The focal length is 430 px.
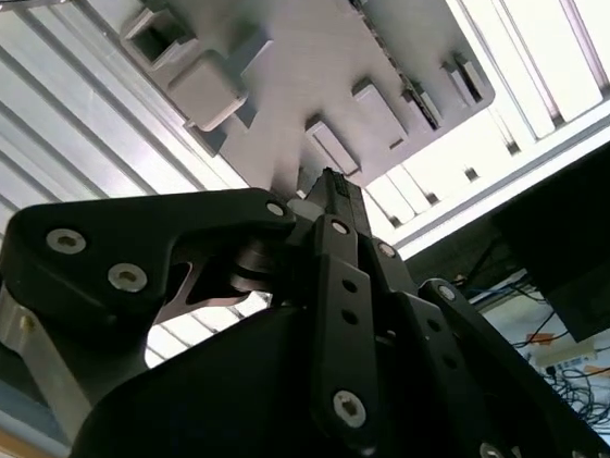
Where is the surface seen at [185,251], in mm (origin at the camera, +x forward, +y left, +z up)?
(97, 27, -5)

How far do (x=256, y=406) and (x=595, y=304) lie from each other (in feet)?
3.917

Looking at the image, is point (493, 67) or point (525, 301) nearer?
point (493, 67)

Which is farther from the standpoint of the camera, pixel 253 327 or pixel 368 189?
pixel 368 189

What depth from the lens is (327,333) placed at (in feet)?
0.260

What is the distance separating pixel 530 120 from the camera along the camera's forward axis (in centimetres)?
35.0

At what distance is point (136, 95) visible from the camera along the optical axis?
35.1 cm

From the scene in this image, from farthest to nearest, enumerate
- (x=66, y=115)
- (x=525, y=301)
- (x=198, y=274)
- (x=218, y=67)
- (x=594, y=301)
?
(x=525, y=301) → (x=594, y=301) → (x=66, y=115) → (x=218, y=67) → (x=198, y=274)

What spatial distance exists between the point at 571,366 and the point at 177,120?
5.169 ft

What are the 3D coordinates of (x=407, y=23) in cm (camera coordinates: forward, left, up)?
(30.9, -7.4, 14.9)

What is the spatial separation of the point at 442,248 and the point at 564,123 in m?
1.054

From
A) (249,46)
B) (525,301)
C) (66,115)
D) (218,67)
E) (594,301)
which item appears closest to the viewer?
(218,67)

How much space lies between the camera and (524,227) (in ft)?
4.011

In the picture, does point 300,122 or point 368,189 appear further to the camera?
point 368,189

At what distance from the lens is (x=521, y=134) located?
35.7 cm

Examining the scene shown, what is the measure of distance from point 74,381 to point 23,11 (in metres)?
0.360

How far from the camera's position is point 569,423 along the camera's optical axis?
0.292 feet

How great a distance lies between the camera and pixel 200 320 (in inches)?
19.10

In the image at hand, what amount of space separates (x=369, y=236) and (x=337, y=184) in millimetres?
35

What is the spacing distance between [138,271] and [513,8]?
1.102 feet

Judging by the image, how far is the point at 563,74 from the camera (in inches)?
12.98

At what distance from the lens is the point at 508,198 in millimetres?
388

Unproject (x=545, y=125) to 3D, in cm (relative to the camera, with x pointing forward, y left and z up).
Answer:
(35.2, -19.9, 8.6)
